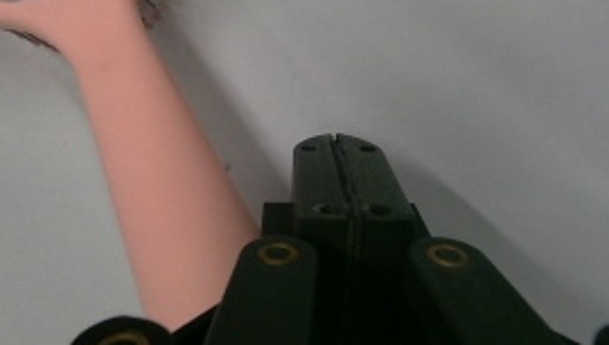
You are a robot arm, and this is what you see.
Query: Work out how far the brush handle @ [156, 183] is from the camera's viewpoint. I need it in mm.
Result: 96 millimeters
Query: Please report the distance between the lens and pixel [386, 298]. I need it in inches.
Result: 3.0 inches
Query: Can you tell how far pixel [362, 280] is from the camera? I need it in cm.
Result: 7.4 centimeters
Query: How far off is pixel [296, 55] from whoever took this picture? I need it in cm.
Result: 12.7 centimeters
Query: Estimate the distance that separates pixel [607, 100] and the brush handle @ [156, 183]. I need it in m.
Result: 0.103 meters
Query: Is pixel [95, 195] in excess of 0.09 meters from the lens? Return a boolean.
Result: True
